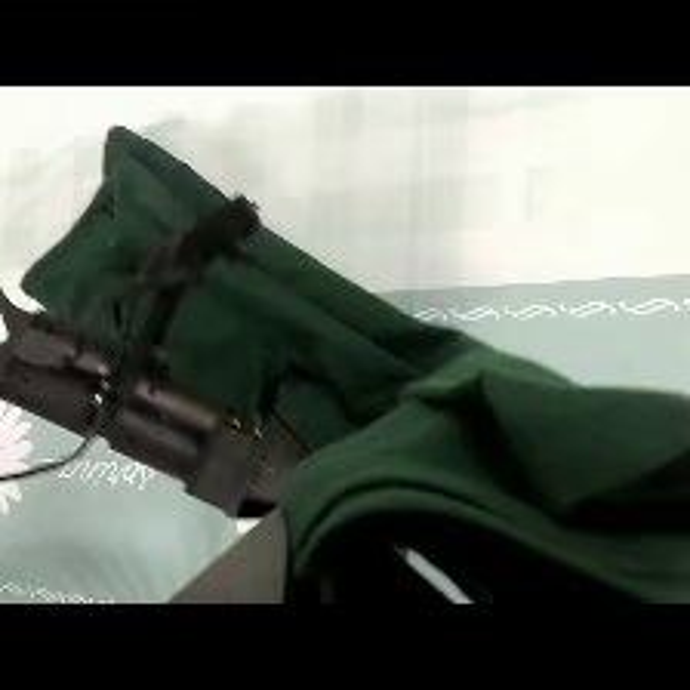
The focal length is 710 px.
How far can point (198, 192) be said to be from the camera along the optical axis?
0.554 m

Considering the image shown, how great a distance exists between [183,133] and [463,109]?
0.229 meters

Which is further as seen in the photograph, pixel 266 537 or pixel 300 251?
pixel 300 251

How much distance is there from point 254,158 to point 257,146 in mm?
10

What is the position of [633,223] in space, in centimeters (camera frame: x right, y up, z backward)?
(20.4, 9.9, -43.3)

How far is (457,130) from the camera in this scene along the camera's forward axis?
1.602 feet

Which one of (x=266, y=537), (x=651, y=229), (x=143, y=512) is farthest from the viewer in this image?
(x=143, y=512)

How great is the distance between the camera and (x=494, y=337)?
45.9cm

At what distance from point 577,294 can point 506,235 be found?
61 millimetres

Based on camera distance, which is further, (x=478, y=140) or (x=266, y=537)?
(x=478, y=140)

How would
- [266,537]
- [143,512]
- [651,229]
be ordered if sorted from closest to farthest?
[266,537], [651,229], [143,512]

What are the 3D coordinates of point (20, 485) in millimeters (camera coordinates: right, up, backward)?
(-243, -88, -614)

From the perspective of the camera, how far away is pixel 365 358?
1.530ft

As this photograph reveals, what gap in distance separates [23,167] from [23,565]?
14.17 inches

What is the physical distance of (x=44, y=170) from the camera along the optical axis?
64.4 cm

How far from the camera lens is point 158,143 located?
0.593 meters

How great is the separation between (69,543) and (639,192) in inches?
19.44

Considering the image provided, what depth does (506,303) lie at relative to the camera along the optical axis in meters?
0.459

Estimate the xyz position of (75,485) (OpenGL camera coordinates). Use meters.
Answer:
(-0.187, -0.084, -0.590)

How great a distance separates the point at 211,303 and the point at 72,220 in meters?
0.193

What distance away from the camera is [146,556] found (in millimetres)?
553

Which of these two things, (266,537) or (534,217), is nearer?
(266,537)

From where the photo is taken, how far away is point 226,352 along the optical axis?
514 mm
